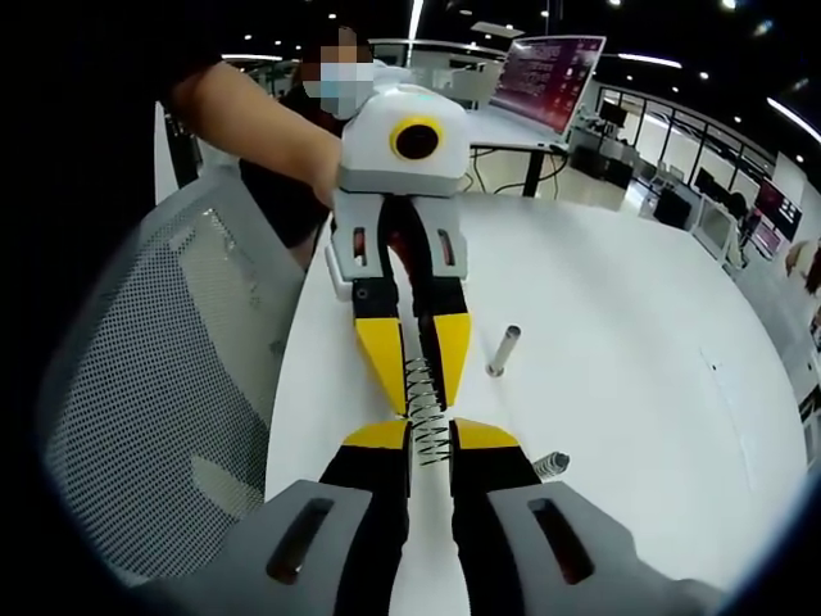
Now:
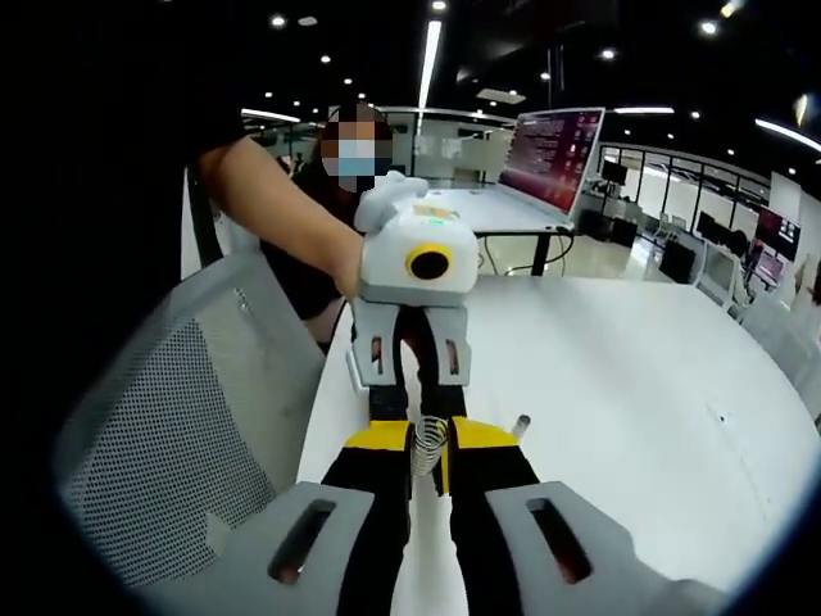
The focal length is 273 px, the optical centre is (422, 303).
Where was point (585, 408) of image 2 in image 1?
[579, 330]
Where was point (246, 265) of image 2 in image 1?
[221, 184]
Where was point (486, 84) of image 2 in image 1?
[481, 17]
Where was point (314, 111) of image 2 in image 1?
[297, 47]
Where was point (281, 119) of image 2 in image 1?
[262, 60]
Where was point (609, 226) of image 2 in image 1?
[605, 165]
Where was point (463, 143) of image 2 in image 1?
[455, 74]
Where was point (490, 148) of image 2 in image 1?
[483, 79]
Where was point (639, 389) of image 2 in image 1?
[634, 319]
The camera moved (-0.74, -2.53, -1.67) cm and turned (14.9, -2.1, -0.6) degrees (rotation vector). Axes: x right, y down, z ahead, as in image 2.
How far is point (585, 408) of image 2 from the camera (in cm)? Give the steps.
In image 1: (579, 330)
Lens distortion: too large to triangulate
Depth ≈ 27.1 cm
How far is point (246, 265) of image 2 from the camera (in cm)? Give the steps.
In image 1: (221, 184)
Lens distortion: too large to triangulate
Depth ≈ 24.5 cm
